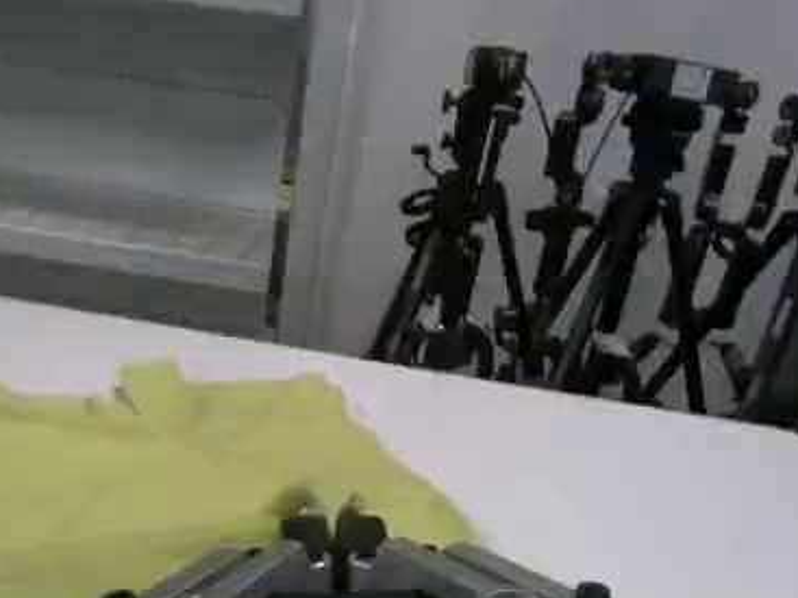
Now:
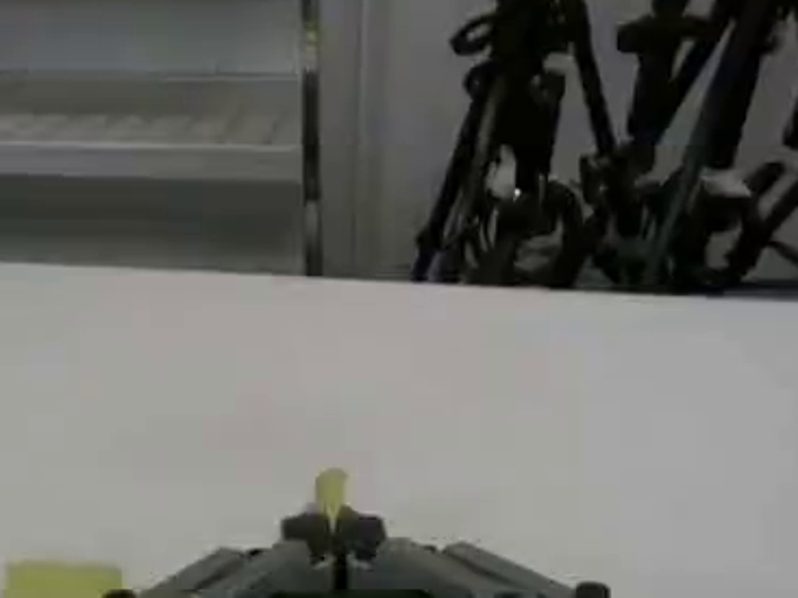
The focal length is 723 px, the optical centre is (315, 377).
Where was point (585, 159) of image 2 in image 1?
[499, 309]
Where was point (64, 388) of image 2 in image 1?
[84, 383]
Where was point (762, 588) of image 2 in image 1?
[532, 534]
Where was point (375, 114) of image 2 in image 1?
[332, 254]
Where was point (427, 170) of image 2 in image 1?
[372, 307]
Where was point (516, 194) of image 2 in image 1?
[440, 329]
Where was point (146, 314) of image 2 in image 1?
[145, 349]
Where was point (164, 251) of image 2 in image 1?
hidden
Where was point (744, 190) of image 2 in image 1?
[627, 352]
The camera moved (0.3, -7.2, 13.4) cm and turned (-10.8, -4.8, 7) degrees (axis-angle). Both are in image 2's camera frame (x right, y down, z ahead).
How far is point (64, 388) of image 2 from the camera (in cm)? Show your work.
In image 1: (84, 383)
Lens distortion: small
Without the rotation = (84, 383) rotated by (10.8, 4.8, -7) degrees = (141, 271)
Disparity in y = 271 - 388 = -117 px
Pixels from centre = 271 - 377 = -106 px
Depth = (focal length * move down - pixels from centre * move ahead) / disparity = (723 * (-7.2) - (-106) * 13.4) / (-117) = (-5205.6 - (-1420.4)) / (-117) = -3785.2 / (-117) = 32.4 cm
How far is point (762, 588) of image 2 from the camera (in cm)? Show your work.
In image 1: (532, 534)
Lens distortion: small
Without the rotation = (532, 534) rotated by (10.8, 4.8, -7) degrees = (604, 367)
Disparity in y = 367 - 588 = -221 px
Pixels from centre = 367 - 377 = -10 px
Depth = (focal length * move down - pixels from centre * move ahead) / disparity = (723 * (-7.2) - (-10) * 13.4) / (-221) = (-5205.6 - (-134)) / (-221) = -5071.6 / (-221) = 22.9 cm
